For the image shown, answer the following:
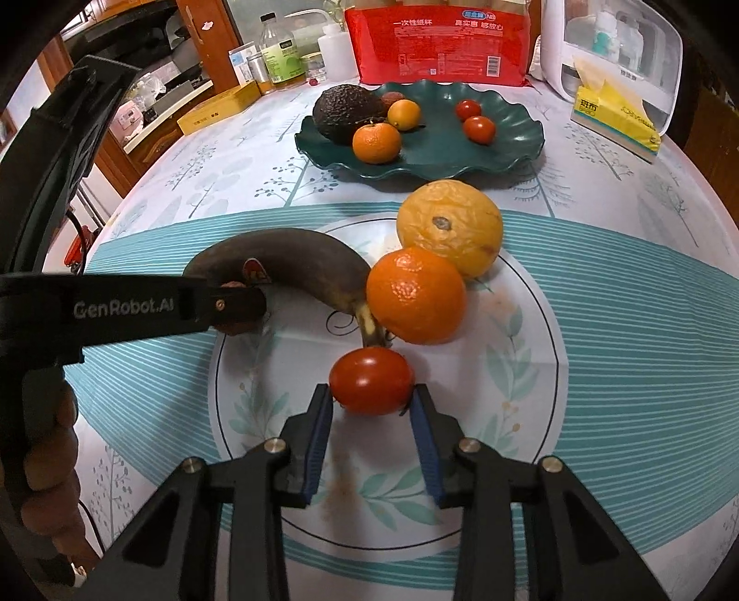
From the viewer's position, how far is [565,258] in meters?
0.15

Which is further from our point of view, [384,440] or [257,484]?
[384,440]

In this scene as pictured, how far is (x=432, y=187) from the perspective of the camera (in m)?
0.12

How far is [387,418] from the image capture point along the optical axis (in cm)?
12.6

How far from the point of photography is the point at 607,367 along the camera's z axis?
114 mm

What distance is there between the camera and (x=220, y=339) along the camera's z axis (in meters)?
0.16

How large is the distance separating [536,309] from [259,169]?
284 mm

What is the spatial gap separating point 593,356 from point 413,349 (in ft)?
0.34

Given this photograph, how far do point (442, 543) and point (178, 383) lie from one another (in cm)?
18.0

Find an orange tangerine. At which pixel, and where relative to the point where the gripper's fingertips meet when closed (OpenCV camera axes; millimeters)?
[415,295], offset (17, -45, -19)

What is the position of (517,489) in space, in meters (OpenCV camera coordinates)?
(0.043, 0.050, 0.063)

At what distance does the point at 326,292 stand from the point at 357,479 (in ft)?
0.30

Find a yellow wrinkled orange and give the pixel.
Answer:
(450, 227)

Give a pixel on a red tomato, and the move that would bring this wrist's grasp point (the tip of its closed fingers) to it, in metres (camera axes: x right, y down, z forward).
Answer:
(372, 380), offset (-0.001, -0.012, -0.021)

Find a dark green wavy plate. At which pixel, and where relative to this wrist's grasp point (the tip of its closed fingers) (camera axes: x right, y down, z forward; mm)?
(508, 147), offset (119, -185, 63)

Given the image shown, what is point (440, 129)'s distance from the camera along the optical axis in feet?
0.74

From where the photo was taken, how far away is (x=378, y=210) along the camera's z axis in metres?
0.19

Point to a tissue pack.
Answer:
(614, 119)

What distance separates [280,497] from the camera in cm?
6.5

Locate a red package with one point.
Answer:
(439, 41)

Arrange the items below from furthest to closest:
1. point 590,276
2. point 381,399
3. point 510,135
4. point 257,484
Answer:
1. point 510,135
2. point 590,276
3. point 381,399
4. point 257,484

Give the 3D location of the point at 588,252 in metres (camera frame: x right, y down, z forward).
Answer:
(0.150, -0.045, 0.148)

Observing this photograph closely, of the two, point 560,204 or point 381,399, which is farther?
point 560,204
